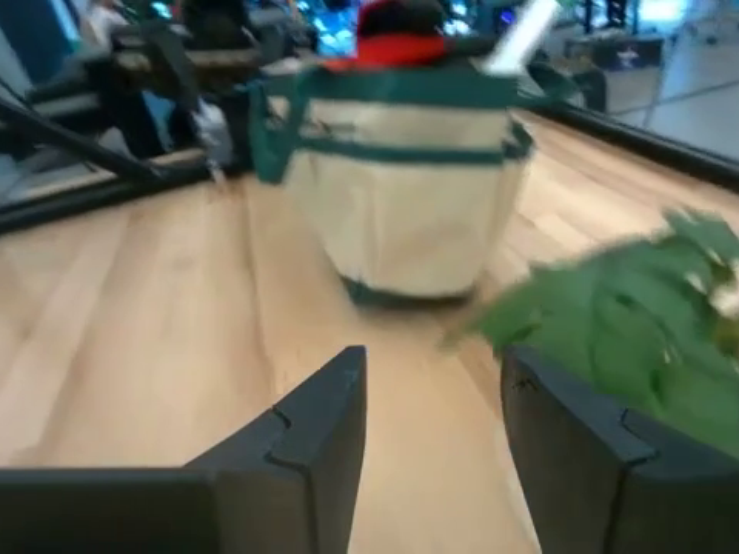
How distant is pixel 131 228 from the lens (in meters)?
0.57

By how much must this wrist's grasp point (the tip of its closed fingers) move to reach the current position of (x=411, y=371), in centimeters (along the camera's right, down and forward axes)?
(1.0, 3.6, 18.0)

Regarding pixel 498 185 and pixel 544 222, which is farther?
pixel 544 222

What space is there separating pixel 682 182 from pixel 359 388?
447 mm

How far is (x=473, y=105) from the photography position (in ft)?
0.74

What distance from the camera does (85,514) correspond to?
37 mm

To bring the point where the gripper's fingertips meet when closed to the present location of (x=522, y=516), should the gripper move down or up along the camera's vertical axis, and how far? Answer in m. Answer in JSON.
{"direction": "down", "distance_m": 0.080}

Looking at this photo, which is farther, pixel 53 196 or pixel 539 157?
pixel 53 196

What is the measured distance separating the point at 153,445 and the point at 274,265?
0.19 metres

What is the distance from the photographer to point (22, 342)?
40.0 cm

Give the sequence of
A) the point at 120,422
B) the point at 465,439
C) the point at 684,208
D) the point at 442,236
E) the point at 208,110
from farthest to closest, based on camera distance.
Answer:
the point at 208,110
the point at 684,208
the point at 120,422
the point at 442,236
the point at 465,439

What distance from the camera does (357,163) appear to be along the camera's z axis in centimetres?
25.3

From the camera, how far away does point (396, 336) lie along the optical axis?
31.9 cm

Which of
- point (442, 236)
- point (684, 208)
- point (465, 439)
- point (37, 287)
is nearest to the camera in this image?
point (465, 439)

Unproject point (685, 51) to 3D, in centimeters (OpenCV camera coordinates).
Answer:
(261.1, -186.0, 399.3)

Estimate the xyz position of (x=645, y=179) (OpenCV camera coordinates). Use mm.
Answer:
(250, -88, 441)

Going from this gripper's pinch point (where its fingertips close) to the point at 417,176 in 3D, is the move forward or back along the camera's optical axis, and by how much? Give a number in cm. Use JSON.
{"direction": "forward", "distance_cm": 14.1}

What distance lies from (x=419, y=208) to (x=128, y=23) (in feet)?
1.05

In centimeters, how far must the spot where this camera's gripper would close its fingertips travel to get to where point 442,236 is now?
17.1

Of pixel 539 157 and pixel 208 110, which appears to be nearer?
pixel 539 157

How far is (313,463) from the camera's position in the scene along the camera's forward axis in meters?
0.06

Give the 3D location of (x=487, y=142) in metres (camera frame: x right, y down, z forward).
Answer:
(0.057, -0.065, 0.238)

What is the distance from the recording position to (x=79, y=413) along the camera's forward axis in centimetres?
31.4

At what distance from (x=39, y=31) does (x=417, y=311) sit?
14.837 feet

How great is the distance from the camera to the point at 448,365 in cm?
28.7

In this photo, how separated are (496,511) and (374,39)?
0.26 m

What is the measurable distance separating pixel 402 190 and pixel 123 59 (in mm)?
321
